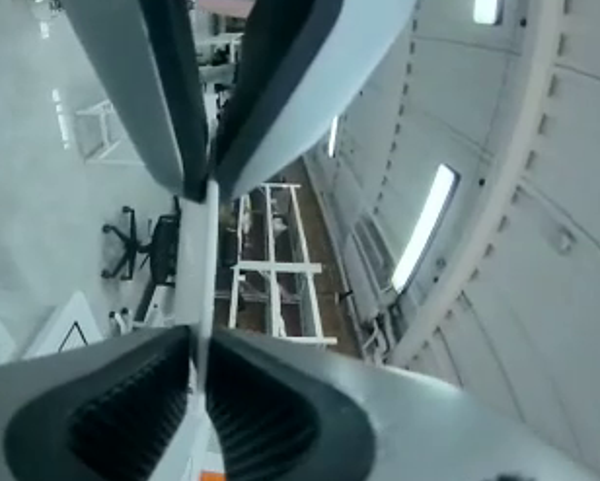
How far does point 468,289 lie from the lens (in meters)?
2.452

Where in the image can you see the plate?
[195, 269]

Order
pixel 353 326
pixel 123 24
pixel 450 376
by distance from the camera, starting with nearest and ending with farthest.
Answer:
pixel 123 24, pixel 450 376, pixel 353 326

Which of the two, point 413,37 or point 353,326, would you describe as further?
point 353,326

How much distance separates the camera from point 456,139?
8.195ft

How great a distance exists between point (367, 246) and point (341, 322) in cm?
99.2

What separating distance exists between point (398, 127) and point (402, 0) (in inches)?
147.30

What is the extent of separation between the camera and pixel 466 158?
241.0cm

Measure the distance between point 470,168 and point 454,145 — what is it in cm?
29.1

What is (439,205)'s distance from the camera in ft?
7.311

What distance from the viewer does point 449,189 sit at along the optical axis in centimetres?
211.3

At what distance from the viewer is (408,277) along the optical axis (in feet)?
8.758

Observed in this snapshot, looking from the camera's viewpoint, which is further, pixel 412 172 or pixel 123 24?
pixel 412 172

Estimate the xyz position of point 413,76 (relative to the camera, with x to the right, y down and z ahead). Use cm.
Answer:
(132.7, -167.8, 298.2)

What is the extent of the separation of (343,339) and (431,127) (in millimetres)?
2520

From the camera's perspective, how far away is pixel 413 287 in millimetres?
3245

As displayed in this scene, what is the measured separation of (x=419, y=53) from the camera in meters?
2.792

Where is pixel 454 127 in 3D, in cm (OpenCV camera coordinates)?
(140.1, -91.2, 250.2)
